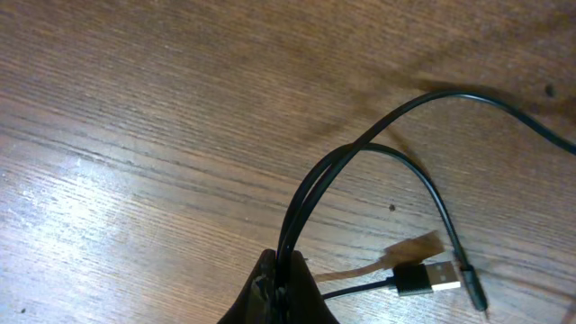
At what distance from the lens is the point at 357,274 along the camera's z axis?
0.157 metres

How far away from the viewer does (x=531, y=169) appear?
0.131 m

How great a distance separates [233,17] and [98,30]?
0.061 metres

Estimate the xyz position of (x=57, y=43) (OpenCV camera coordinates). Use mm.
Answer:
(-105, -54, 132)

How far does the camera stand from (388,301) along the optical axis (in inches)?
6.33

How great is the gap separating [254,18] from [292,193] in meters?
0.081

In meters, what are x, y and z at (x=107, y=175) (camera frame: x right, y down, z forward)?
(-0.094, 0.007, 0.151)

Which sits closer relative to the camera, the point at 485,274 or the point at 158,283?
the point at 485,274

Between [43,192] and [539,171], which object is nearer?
[539,171]

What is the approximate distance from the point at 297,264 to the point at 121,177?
0.114m

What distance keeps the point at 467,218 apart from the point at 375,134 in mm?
64

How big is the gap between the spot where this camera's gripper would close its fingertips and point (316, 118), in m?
0.067

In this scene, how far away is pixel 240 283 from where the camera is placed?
0.166 meters

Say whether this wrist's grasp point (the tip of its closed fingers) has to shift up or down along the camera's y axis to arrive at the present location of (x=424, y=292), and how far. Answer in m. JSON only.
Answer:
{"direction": "down", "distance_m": 0.034}

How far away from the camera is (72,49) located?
0.132 metres

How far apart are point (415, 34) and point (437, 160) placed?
56 millimetres

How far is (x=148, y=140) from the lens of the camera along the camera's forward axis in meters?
0.143

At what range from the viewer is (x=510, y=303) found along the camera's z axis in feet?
0.507

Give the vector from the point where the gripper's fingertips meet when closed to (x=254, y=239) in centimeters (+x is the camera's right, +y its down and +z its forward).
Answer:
(-1.7, 0.7, 6.0)

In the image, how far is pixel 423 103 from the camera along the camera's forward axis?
0.415 feet

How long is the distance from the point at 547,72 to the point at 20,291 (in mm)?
305

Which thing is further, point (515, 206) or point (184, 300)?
point (184, 300)

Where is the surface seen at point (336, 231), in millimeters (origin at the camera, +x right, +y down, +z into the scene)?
(24, 35, 150)

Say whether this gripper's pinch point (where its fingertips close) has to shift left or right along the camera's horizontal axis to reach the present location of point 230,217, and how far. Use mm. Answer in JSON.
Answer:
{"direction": "left", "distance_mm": 29}

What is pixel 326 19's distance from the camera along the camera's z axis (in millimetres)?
119
